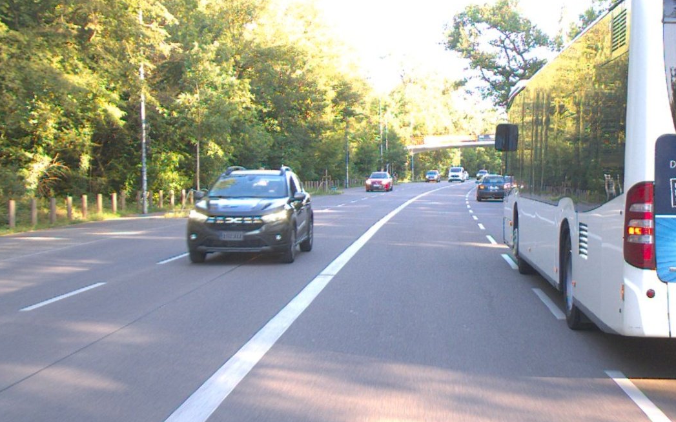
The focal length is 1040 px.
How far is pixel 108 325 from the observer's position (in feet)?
36.9

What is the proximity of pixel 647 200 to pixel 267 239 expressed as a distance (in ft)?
38.0

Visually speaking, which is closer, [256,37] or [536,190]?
[536,190]

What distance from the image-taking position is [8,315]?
12337 millimetres

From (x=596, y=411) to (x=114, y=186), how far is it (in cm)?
4377

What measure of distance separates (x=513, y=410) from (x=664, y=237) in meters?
1.50

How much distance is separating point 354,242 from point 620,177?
16.4m

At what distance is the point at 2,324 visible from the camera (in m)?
11.5

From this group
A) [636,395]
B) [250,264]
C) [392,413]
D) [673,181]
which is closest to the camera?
[673,181]

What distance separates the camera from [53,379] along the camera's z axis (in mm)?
8285

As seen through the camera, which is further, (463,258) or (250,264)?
(463,258)

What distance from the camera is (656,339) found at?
21.6ft

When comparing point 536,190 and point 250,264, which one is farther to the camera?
point 250,264

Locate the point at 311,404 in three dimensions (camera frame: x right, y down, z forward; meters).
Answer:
(-0.18, 1.27, 7.25)

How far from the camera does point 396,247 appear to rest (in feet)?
74.4

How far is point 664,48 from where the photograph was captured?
653 centimetres

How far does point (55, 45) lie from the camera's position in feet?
106

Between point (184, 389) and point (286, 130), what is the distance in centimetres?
6238

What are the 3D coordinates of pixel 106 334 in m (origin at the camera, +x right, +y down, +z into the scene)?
(-2.28, 1.16, 10.59)

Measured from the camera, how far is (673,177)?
21.2 feet

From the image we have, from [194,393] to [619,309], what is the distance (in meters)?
3.23

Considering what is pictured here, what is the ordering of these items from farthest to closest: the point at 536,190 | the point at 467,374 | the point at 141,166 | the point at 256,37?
the point at 256,37 > the point at 141,166 > the point at 536,190 > the point at 467,374

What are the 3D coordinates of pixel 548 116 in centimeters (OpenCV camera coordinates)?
(261, -111, 1274)
